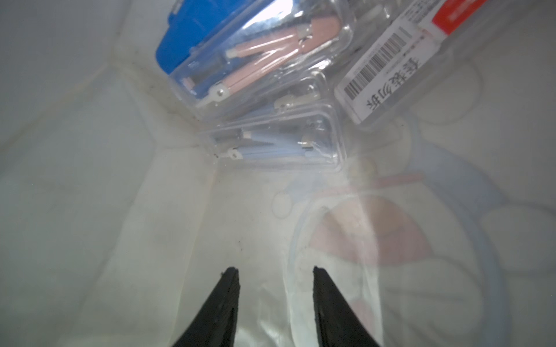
Measured from the camera, is the surface at (x=321, y=326) farther than the surface at (x=324, y=265)? Answer yes or no.
No.
Distance of the surface at (x=224, y=330) from camera < 16 centimetres? Answer yes or no.
Yes.
What's the spatial distance between the surface at (x=329, y=288) and the surface at (x=224, y=330)? (Unit: centimeters)
4.4 centimetres.
